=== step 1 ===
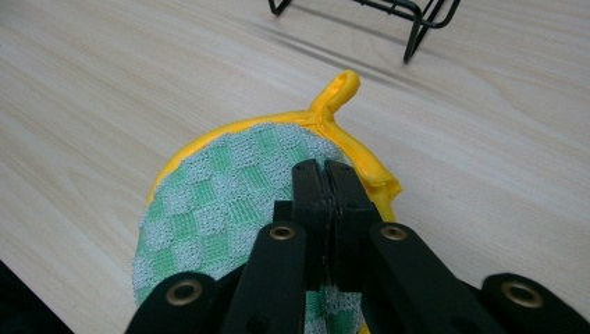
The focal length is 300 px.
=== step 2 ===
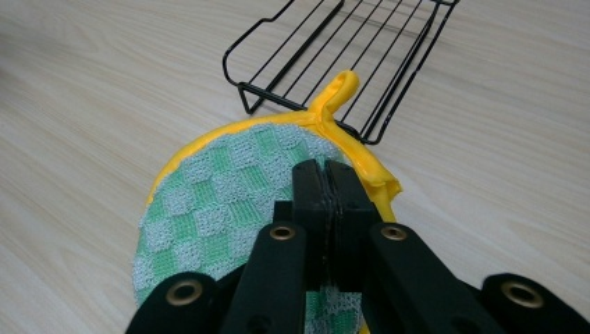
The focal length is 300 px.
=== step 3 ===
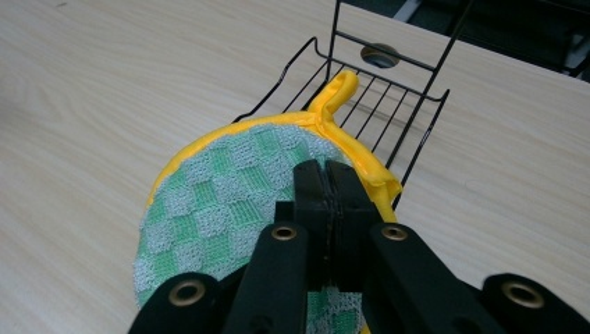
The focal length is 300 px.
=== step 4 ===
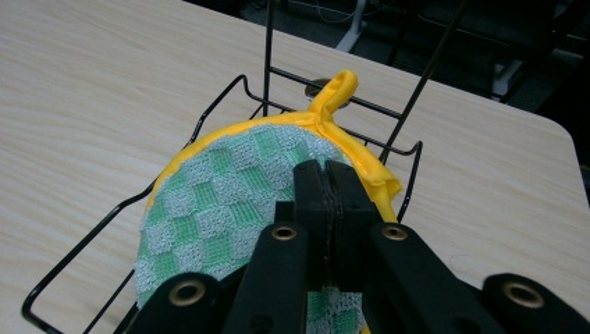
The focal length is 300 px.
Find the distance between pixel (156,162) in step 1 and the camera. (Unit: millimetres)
Its depth is about 201 mm.
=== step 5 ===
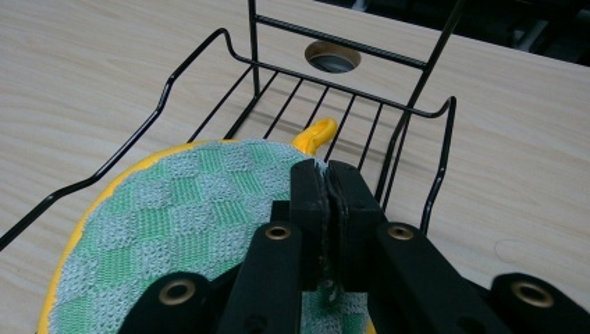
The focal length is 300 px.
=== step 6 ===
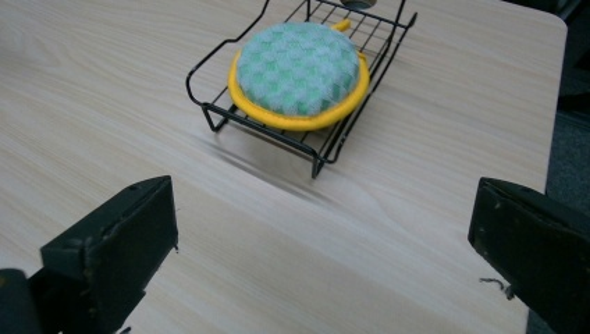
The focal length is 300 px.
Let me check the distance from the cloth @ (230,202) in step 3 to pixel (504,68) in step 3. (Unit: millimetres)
Looks like 412 mm.
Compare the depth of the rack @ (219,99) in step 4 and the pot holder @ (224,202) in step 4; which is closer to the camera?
The pot holder is in front.
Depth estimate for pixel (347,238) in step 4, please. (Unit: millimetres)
That's 76 mm.
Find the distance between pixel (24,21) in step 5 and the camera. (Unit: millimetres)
281 mm.
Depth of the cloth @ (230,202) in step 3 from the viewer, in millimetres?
I'd say 108 mm.
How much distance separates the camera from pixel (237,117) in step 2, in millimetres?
It's roughly 287 mm from the lens.
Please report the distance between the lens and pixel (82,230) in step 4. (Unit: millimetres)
I'd say 205 mm.
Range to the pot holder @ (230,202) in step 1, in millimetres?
About 104 mm.
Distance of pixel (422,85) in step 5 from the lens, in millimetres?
It's about 171 mm away.
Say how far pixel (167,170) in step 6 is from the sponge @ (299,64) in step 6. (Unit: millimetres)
It's about 149 mm.
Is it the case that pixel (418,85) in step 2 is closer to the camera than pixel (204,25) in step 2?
yep
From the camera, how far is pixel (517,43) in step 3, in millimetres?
It's 1385 mm away.
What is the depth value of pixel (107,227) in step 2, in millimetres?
240 mm from the camera.
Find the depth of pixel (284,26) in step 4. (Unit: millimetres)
The camera is 1600 mm from pixel (284,26) in step 4.
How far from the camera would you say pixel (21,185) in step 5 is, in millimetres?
Depth: 182 mm.
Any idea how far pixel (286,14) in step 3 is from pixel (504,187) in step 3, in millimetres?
I'd say 349 mm.
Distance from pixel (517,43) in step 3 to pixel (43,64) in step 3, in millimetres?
Around 1735 mm, point to point.
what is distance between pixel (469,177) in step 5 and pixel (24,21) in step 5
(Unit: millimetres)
My estimate is 403 mm.
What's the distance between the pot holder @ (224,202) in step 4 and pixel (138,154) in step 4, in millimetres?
roughly 176 mm
